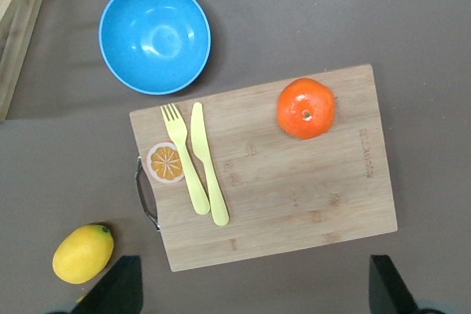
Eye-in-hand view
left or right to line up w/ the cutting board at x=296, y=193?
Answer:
right
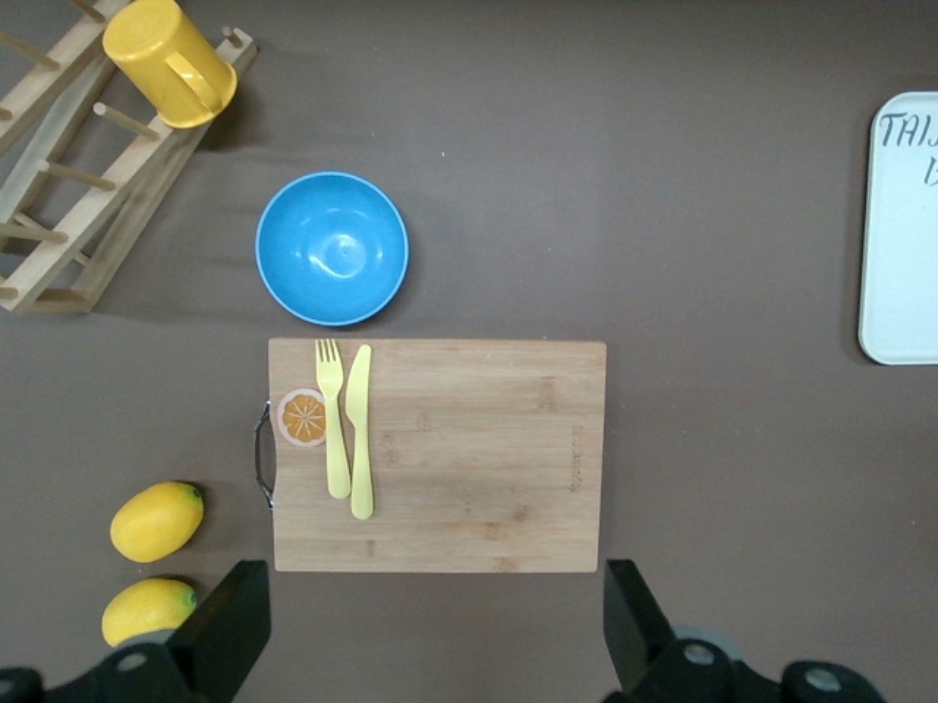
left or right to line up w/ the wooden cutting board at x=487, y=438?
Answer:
right
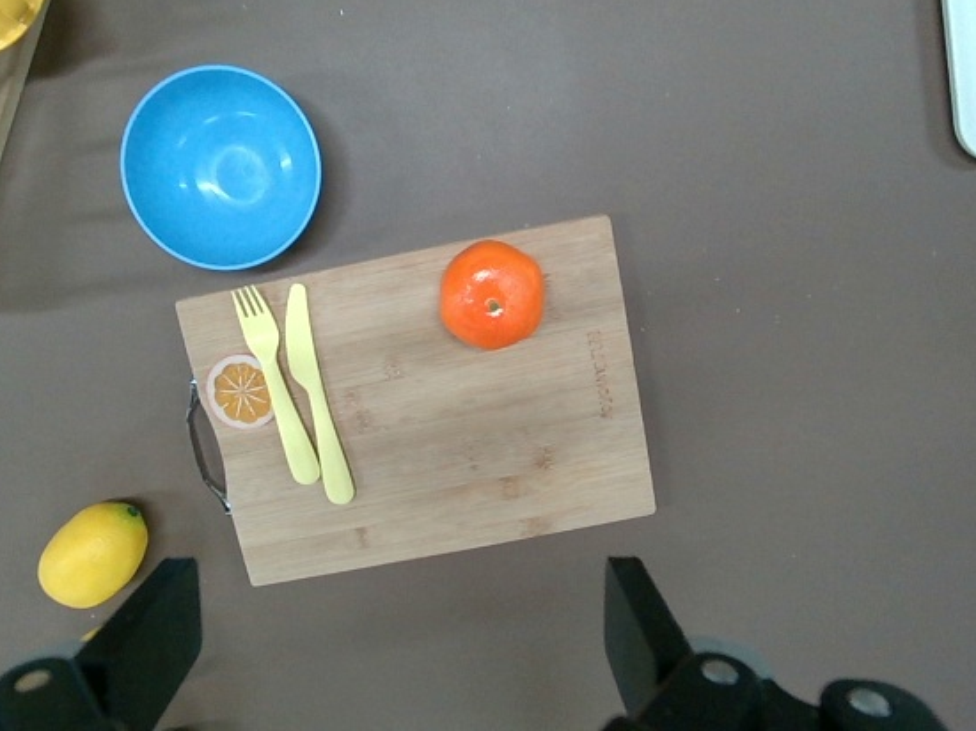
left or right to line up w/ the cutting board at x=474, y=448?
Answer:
right
